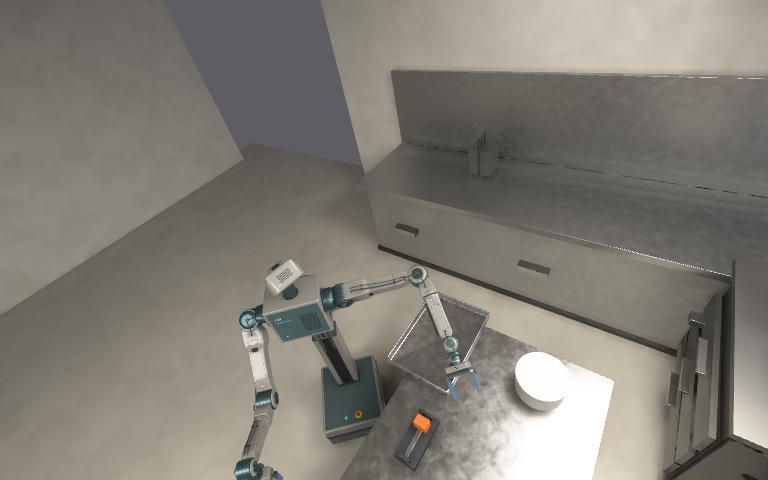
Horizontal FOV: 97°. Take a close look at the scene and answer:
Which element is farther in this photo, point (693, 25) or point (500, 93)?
point (500, 93)

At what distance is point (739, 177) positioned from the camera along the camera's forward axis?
2.377 m

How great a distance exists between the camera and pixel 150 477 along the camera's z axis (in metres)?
2.647

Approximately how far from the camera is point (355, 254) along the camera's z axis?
407.8cm

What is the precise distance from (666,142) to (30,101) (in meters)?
6.639

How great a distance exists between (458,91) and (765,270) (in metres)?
2.451

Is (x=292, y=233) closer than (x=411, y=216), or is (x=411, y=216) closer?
(x=411, y=216)

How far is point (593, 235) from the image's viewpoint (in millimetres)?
2392

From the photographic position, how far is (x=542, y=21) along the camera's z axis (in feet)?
8.147

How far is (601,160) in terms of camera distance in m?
2.823

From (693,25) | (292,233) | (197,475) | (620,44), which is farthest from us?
(292,233)

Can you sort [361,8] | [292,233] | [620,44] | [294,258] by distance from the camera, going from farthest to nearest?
1. [292,233]
2. [294,258]
3. [361,8]
4. [620,44]

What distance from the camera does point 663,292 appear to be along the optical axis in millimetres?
2343

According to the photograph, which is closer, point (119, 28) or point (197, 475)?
point (197, 475)

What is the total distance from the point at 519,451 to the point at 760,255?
188.1 cm

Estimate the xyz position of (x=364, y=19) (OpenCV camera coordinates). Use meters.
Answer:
(-0.187, -2.110, 3.270)

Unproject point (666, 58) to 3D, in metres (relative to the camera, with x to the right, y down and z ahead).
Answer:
(1.844, -1.185, 2.231)

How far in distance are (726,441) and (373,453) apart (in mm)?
1627

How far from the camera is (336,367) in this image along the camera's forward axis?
8.069 ft

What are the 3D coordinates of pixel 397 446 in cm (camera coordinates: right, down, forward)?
(7.1, 108.2, 179.0)

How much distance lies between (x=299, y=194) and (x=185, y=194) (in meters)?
2.226

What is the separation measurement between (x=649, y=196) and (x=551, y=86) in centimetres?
111.8

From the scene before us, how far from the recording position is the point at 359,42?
3.462 m
